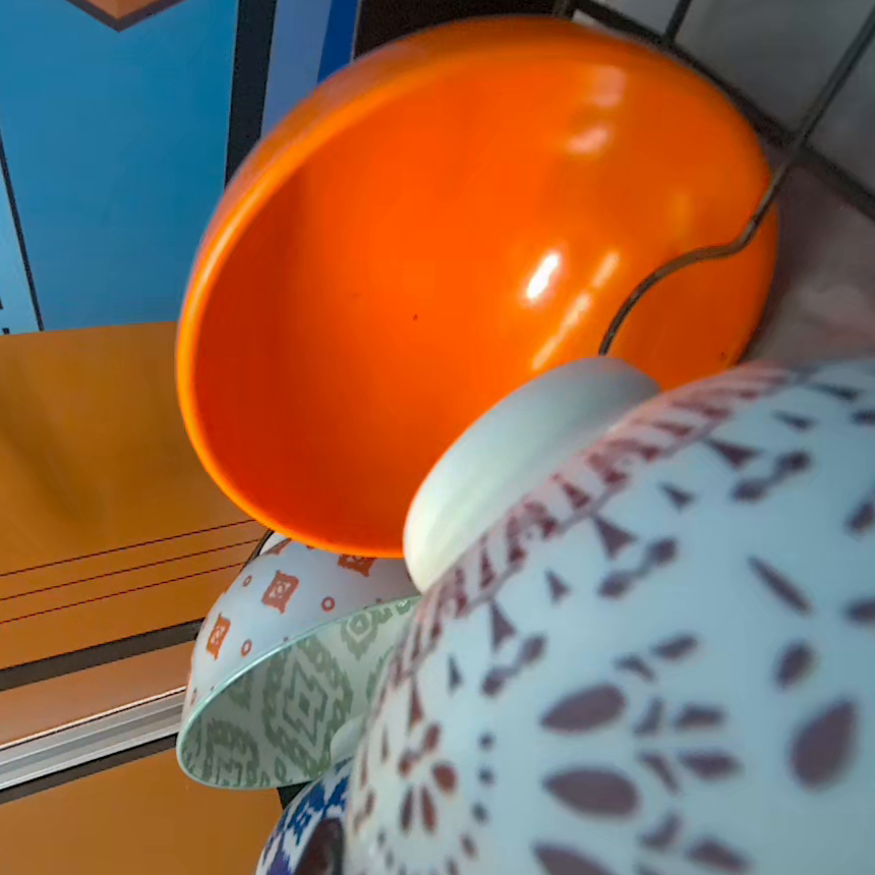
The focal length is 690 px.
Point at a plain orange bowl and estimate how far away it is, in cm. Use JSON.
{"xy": [446, 219], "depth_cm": 12.9}
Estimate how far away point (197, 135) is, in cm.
21.2
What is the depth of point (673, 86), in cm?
9.7
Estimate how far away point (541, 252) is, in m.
0.14
